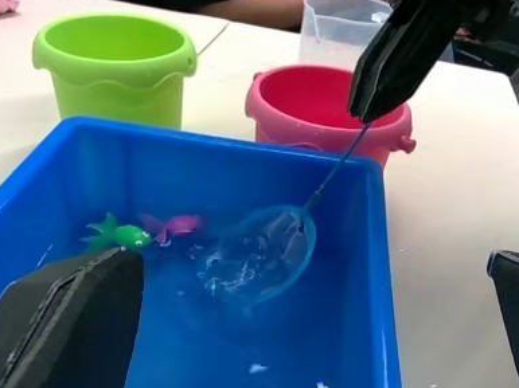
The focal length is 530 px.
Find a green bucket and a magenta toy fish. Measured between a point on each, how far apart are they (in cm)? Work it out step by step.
Green bucket: pixel (120, 66), depth ≈ 34.8 cm
Magenta toy fish: pixel (179, 224), depth ≈ 33.1 cm
Offset in the image plane ≈ 11.3 cm
Depth offset = 34.8 - 33.1 = 1.7 cm
Distance = √(offset in the image plane² + depth offset²) = √(11.3² + 1.7²) = 11.4 cm
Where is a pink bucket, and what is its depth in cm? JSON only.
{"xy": [296, 102], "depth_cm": 37.8}
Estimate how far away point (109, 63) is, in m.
0.347
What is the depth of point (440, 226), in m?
0.414
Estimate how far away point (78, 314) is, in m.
0.068
